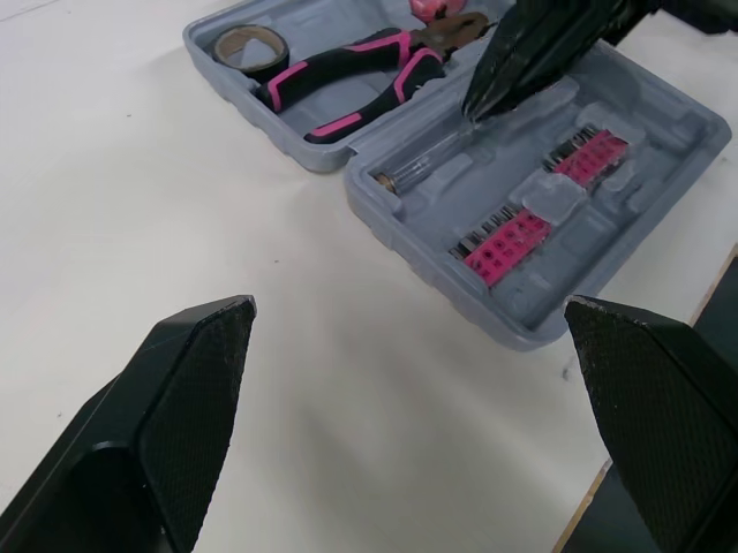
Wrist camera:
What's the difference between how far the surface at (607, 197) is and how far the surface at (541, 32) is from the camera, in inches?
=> about 1.9 inches
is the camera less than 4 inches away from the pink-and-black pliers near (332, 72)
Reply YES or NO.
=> NO
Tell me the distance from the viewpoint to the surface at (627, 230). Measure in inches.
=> about 8.4 inches
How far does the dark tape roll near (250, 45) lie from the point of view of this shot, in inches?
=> about 10.1 inches
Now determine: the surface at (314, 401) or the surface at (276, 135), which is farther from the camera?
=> the surface at (276, 135)
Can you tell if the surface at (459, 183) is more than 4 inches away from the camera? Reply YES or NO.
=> YES
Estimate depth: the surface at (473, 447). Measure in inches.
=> about 6.8 inches
